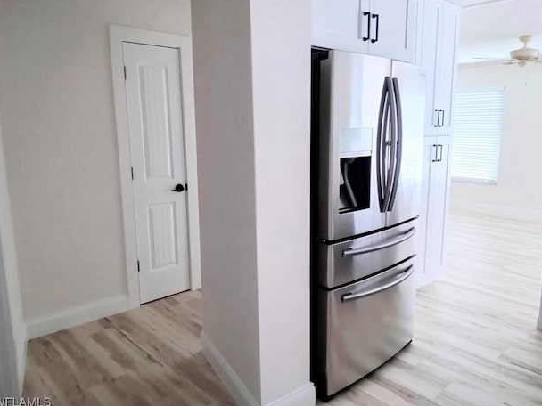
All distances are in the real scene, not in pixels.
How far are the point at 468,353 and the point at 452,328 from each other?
1.06 ft

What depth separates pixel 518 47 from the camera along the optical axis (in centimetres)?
531

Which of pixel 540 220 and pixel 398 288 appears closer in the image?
pixel 398 288

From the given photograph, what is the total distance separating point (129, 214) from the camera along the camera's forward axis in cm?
312

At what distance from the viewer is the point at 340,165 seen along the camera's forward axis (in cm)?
195

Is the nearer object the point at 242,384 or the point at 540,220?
the point at 242,384

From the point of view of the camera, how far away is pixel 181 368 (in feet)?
7.89

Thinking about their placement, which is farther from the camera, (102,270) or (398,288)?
(102,270)

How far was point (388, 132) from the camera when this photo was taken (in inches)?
82.9

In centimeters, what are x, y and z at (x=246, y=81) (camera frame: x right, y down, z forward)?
(-10, -51, 166)

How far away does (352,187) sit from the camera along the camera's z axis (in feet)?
6.81

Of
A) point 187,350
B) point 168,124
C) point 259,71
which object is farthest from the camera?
point 168,124

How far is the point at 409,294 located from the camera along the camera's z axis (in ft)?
8.27

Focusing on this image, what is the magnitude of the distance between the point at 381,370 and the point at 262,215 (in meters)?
1.30

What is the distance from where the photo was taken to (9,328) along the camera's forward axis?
6.49 feet

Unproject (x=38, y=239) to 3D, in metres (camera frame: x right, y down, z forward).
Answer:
(-1.61, 0.26, 2.74)

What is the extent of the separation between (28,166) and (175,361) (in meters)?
1.61

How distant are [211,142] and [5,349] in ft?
4.77

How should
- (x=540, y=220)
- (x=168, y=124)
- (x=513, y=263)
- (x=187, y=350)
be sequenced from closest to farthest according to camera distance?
(x=187, y=350) < (x=168, y=124) < (x=513, y=263) < (x=540, y=220)

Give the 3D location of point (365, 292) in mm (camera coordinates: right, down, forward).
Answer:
(504, 476, 2111)

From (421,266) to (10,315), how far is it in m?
2.95

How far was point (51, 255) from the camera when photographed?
9.19 ft

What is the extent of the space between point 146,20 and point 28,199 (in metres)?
1.58
